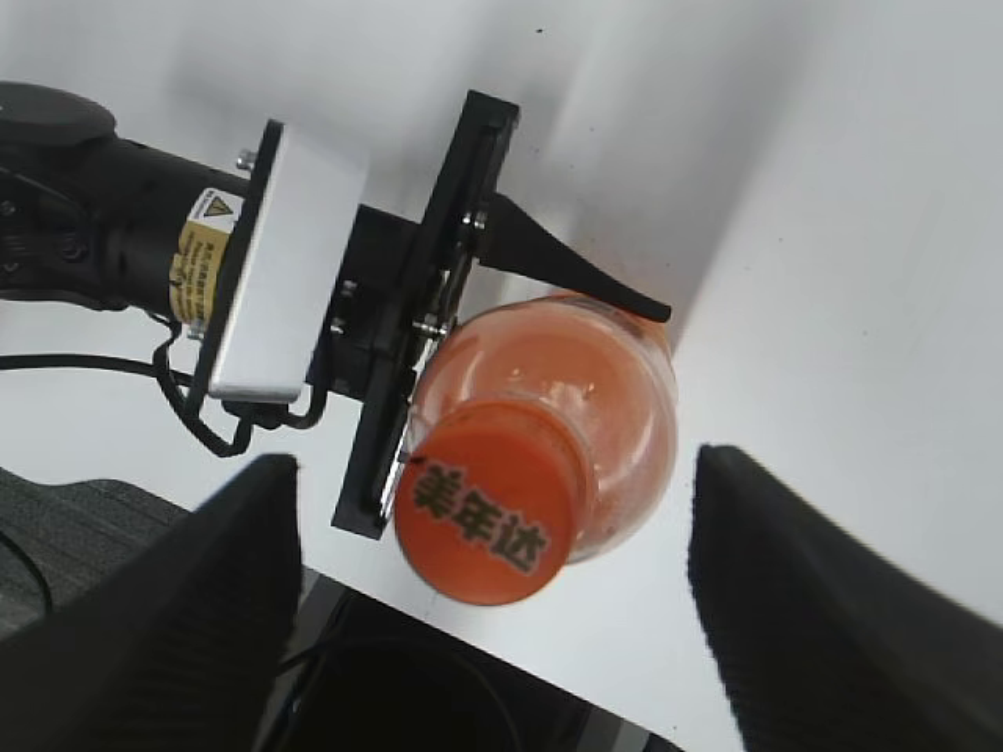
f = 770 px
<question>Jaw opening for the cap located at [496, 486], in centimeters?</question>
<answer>2.8 cm</answer>
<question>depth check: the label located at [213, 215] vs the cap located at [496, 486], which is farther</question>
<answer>The label</answer>
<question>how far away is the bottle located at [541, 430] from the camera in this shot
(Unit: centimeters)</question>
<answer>11.7 cm</answer>
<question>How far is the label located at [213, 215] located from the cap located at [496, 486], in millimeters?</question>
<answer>175 mm</answer>
